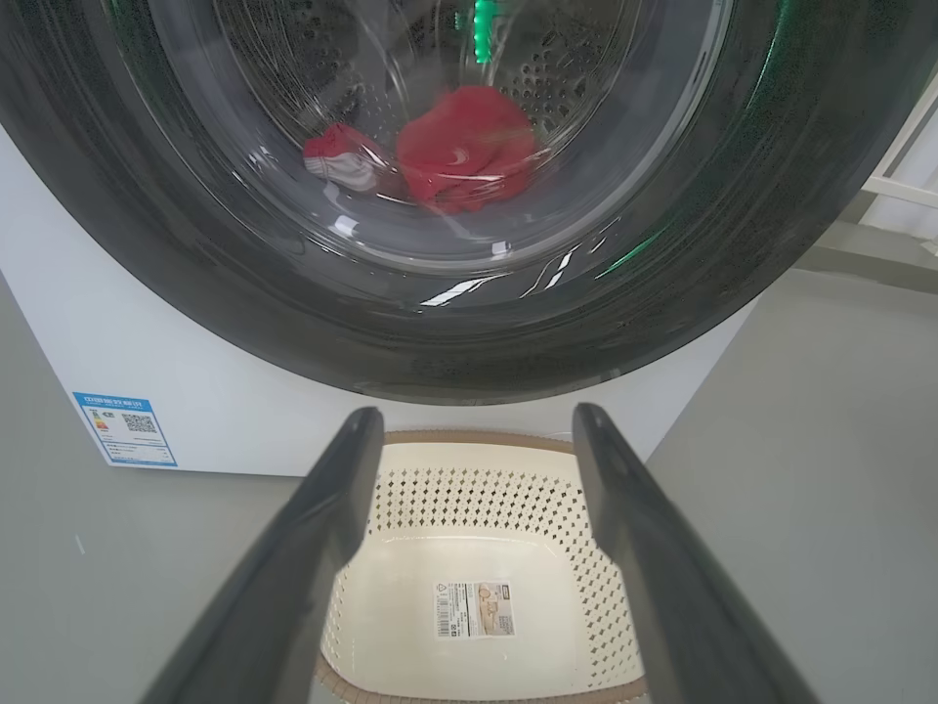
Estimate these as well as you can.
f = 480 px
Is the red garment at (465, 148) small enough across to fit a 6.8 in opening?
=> yes
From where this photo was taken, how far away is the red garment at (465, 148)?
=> Relative to the camera, the red garment at (465, 148) sits at a depth of 38.7 cm.
